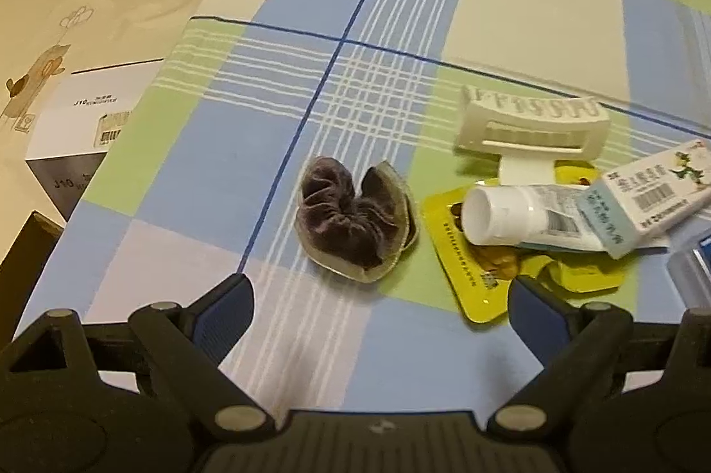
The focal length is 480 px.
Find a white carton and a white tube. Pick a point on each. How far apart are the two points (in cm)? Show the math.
White carton: at (661, 186), depth ≈ 23.4 cm
White tube: at (529, 216), depth ≈ 21.5 cm
Offset across the image ≈ 8.7 cm
Depth offset = 23.4 - 21.5 = 1.9 cm
Total distance = √(offset across the image² + depth offset²) = √(8.7² + 1.9²) = 8.9 cm
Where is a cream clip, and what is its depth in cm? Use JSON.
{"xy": [529, 125], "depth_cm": 24.8}
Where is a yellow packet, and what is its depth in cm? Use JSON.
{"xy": [475, 273], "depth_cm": 23.3}
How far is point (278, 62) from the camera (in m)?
0.329
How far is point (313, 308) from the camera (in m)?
0.236
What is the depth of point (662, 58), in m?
0.354
